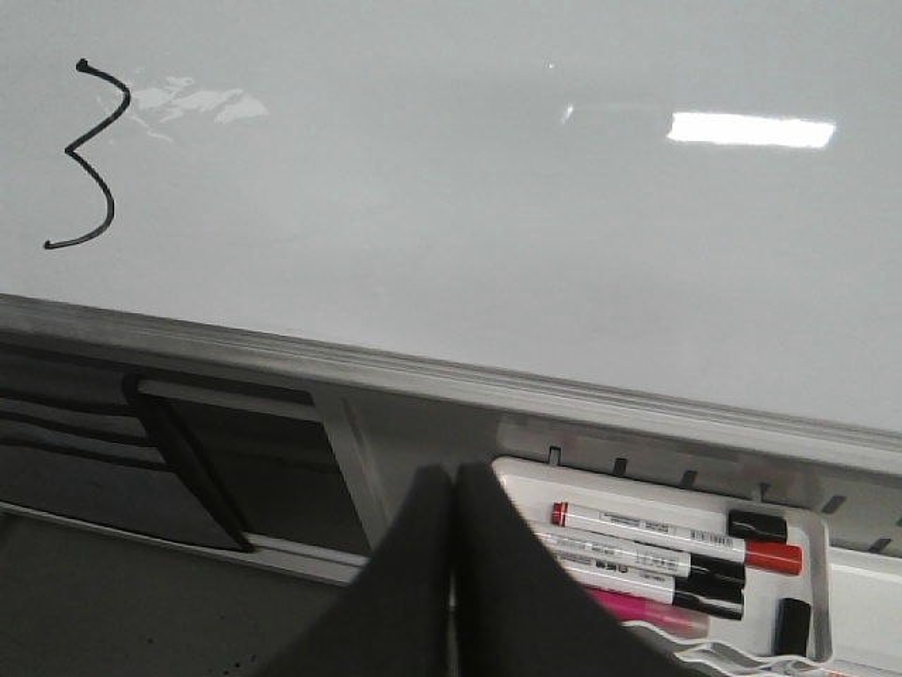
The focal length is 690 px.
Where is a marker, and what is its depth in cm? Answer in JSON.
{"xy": [781, 557], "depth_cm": 40.2}
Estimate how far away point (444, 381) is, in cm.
32.0
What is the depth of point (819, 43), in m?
0.241
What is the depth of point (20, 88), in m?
0.330
